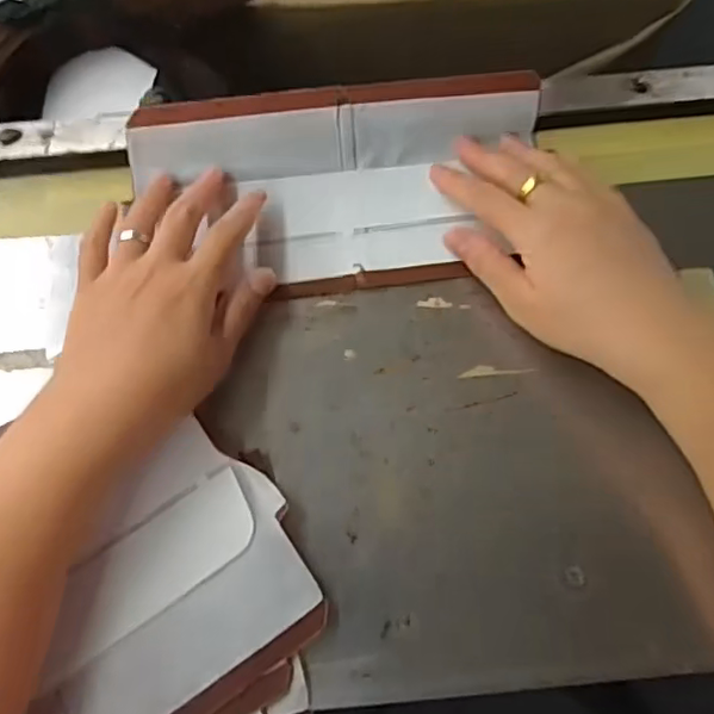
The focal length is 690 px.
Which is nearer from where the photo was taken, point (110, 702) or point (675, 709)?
point (110, 702)

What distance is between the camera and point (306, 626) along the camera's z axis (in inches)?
12.31

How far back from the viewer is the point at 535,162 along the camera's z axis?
368mm

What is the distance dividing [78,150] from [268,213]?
0.11 metres

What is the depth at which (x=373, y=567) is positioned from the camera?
331mm

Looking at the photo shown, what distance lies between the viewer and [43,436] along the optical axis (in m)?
0.27

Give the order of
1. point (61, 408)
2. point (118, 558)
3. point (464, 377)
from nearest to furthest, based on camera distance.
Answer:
point (61, 408)
point (118, 558)
point (464, 377)

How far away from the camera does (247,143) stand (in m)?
0.38

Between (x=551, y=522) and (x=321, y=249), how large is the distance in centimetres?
17.8

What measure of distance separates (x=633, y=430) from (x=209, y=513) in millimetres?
206

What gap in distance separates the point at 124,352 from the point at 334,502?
0.403 ft

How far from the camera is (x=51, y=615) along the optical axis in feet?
0.91

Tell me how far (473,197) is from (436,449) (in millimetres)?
133

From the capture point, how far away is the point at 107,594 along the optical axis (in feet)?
1.00

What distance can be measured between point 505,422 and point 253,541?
13.7 cm

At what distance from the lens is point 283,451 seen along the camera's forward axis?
0.34m

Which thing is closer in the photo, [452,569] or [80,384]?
[80,384]

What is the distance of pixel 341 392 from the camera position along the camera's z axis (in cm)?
35.5

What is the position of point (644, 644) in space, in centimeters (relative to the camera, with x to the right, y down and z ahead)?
(12.5, 12.7, 33.1)

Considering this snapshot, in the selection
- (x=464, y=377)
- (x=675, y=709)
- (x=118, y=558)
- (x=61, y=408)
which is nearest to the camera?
(x=61, y=408)

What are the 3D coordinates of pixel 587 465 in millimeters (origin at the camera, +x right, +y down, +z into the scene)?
(109, 52, 352)

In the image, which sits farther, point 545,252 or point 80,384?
point 545,252

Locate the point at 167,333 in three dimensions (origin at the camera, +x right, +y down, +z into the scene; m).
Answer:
(-0.086, -0.011, 0.302)
